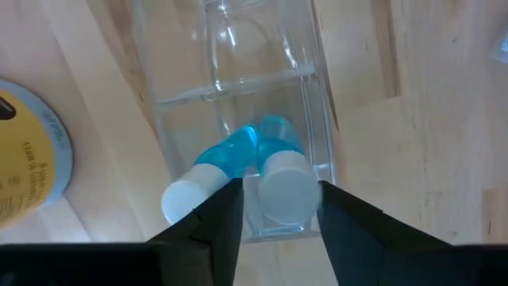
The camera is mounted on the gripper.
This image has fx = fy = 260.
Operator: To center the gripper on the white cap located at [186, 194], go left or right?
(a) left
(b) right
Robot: (a) left
